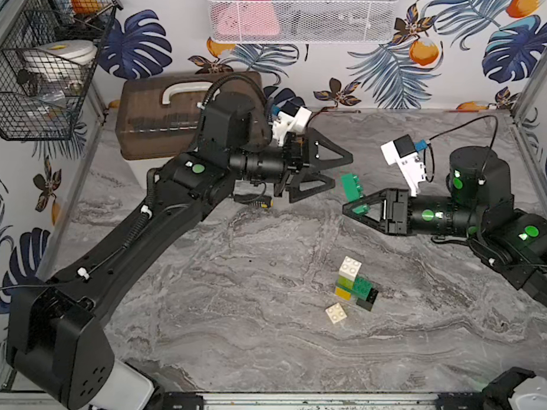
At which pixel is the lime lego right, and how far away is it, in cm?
(362, 287), 85.4 cm
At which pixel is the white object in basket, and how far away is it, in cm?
(68, 58), 81.3 cm
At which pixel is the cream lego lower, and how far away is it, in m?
(336, 313), 0.860 m
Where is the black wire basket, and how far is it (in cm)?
(34, 69), 82.1 cm
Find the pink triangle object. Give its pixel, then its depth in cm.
(251, 9), 93.4 cm
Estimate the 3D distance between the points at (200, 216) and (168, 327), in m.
0.417
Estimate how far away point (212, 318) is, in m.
0.878
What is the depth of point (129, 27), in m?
1.068
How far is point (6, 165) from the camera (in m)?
0.791
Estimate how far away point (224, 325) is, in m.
0.872
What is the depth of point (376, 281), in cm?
92.2
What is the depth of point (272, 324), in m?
0.870
